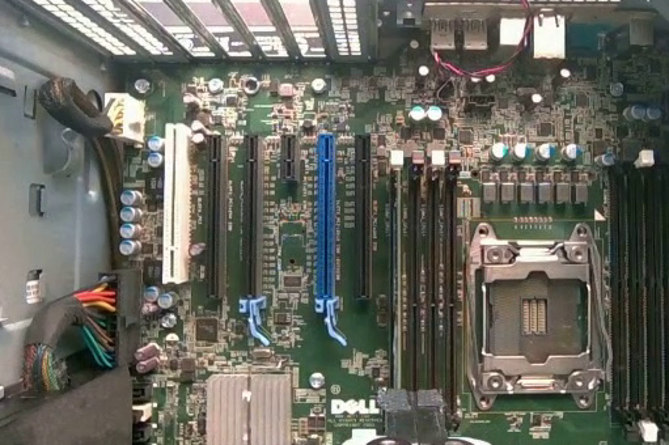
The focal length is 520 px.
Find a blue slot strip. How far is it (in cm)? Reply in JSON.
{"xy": [325, 283], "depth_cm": 28.4}
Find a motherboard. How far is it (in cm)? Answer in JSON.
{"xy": [351, 233], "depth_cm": 29.2}
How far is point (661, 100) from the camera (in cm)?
29.9
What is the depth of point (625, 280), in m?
0.292
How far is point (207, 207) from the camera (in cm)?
28.8
